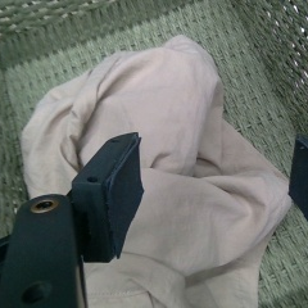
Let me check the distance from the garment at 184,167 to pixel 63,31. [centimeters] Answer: Roughly 22.5 centimeters
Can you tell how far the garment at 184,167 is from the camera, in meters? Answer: Roughly 0.174 meters
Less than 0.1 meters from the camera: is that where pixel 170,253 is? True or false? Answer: False
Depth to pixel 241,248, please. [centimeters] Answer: Roughly 17.6 centimeters
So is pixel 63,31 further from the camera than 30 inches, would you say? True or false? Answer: False
